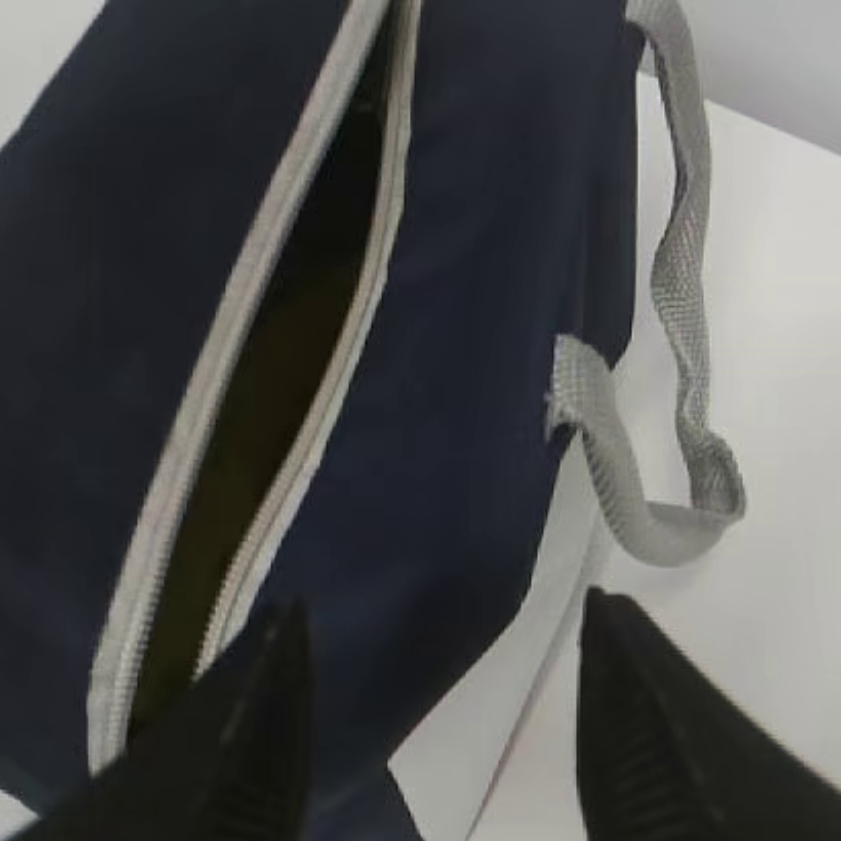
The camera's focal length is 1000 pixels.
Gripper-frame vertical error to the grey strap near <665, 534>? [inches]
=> down: 1.7
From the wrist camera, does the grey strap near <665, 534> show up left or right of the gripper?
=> right
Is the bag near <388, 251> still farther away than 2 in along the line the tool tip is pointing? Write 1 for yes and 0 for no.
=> 1
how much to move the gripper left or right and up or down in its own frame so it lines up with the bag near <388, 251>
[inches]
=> left: 0.4; up: 0.9
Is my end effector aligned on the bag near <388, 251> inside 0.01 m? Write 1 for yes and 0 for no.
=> 0
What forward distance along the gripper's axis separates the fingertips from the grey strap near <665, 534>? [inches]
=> 4.2
